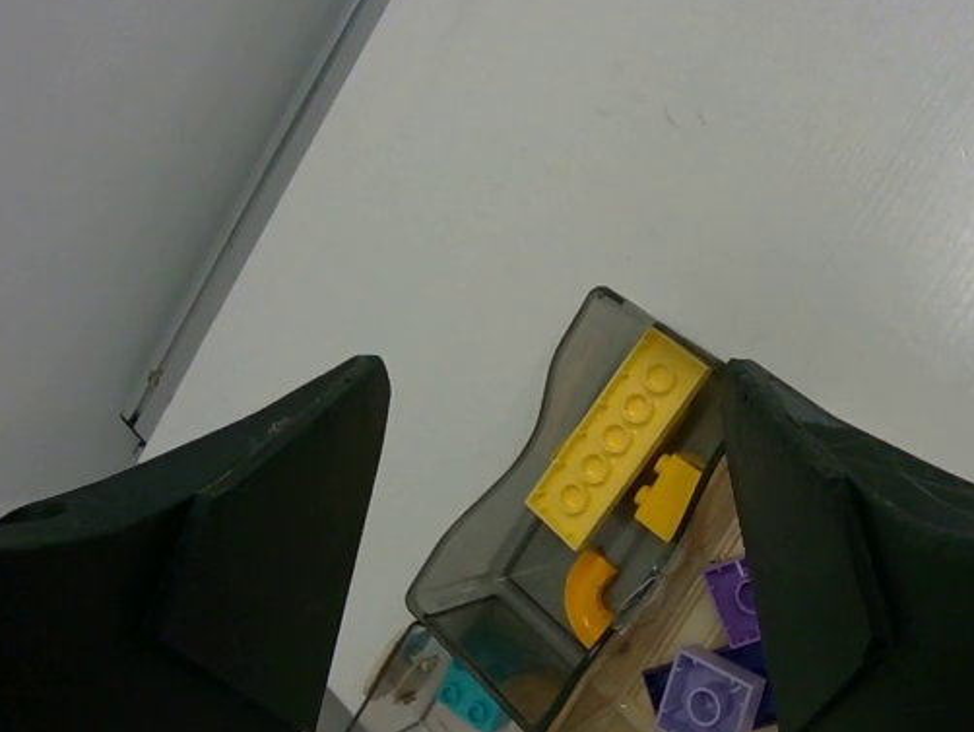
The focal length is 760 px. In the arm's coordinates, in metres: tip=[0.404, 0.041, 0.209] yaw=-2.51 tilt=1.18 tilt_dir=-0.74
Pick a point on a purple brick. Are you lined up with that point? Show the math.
Purple brick: at (711, 701)
Where the gripper would land if lowered straight down: (775, 433)
Offset right in the image: about -0.023 m
Offset up in the image: about -0.101 m
Image right, in the arm's axes = (cos(yaw), sin(yaw)) = (cos(-2.51), sin(-2.51)) = (-0.807, -0.590)
Image up, in the arm's axes = (-sin(yaw), cos(yaw)) = (0.590, -0.807)
Move = offset right * image right + offset up * image up = -0.023 * (-0.807, -0.590) + (-0.101) * (0.590, -0.807) = (-0.041, 0.095) m
New position = tip + move = (0.404, 0.041) + (-0.041, 0.095) = (0.363, 0.136) m
Distance to move = sqrt((-0.041)^2 + 0.095^2) = 0.103 m
Lined up (within 0.02 m)? 0.103 >= 0.02, so no
